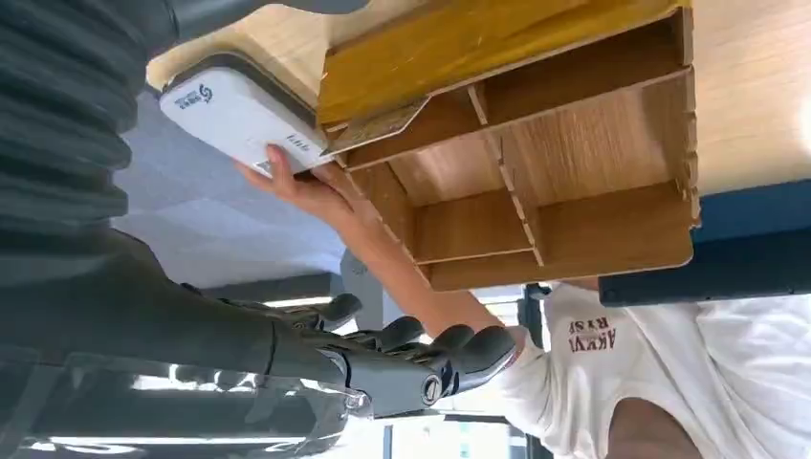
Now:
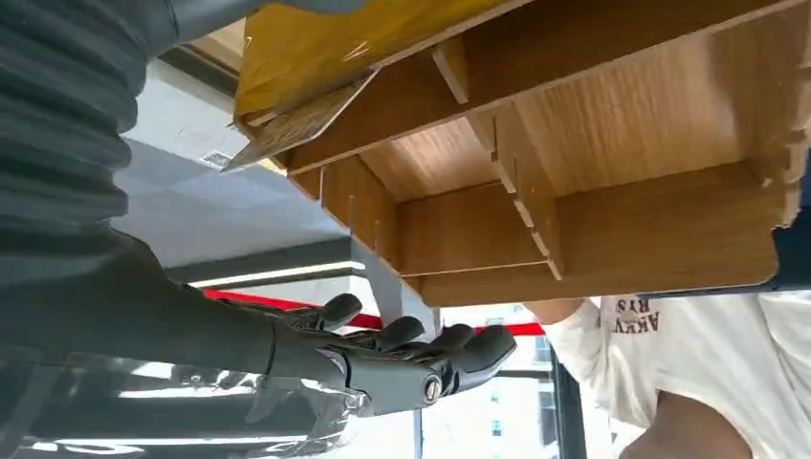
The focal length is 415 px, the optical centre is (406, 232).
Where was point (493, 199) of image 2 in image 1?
[493, 203]
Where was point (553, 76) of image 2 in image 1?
[545, 109]
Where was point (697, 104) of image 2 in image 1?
[637, 139]
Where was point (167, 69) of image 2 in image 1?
[253, 89]
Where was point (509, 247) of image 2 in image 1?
[503, 240]
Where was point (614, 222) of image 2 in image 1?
[582, 224]
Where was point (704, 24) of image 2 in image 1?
[632, 84]
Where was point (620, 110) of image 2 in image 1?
[586, 140]
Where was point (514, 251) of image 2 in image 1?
[506, 244]
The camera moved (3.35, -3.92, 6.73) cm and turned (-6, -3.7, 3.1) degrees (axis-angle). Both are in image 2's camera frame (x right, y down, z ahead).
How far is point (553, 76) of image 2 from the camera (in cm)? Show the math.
Match in image 1: (545, 109)
Lens distortion: small
Corrected for the turn = (545, 109) rotated by (6, 3.7, -3.1) degrees = (573, 48)
Disparity in y = 48 - 76 = -28 px
Pixels from centre = 48 - 232 = -184 px
Depth = (focal length × move down - pixels from centre × move ahead) / disparity = (415 × (-3.92) - (-184) × 6.73) / (-28) = (-1626.8 - (-1238.32)) / (-28) = -388.48 / (-28) = 13.9 cm
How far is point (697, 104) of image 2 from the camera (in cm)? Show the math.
Match in image 1: (637, 139)
Lens distortion: small
Corrected for the turn = (637, 139) rotated by (6, 3.7, -3.1) degrees = (675, 73)
Disparity in y = 73 - 104 = -31 px
Pixels from centre = 73 - 232 = -159 px
Depth = (focal length × move down - pixels from centre × move ahead) / disparity = (415 × (-3.92) - (-159) × 6.73) / (-31) = (-1626.8 - (-1070.07)) / (-31) = -556.73 / (-31) = 18.0 cm
